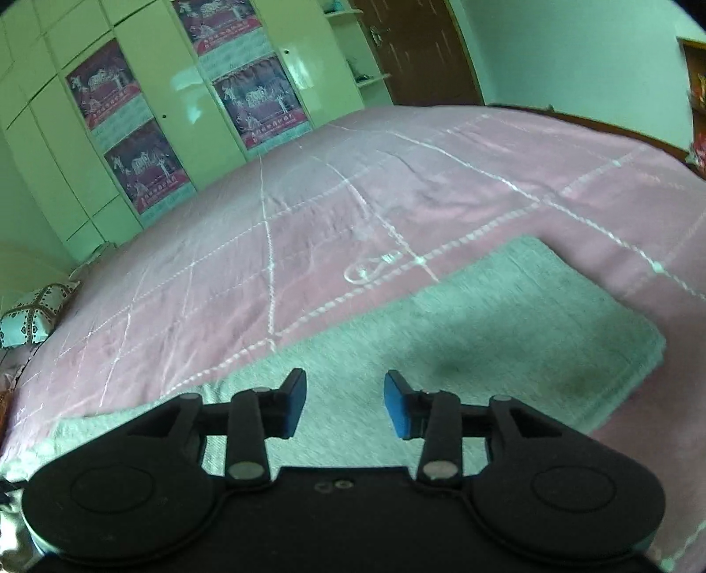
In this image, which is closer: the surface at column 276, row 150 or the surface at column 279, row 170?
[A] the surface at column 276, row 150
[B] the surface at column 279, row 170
[B]
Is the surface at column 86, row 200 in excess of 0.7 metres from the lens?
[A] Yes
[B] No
[A]
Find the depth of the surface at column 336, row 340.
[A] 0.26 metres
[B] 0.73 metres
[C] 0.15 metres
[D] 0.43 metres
[A]
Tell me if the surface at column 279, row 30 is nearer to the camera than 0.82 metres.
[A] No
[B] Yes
[A]
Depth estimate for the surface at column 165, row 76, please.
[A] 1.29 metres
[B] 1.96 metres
[A]
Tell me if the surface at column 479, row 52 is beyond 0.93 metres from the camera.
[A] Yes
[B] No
[A]
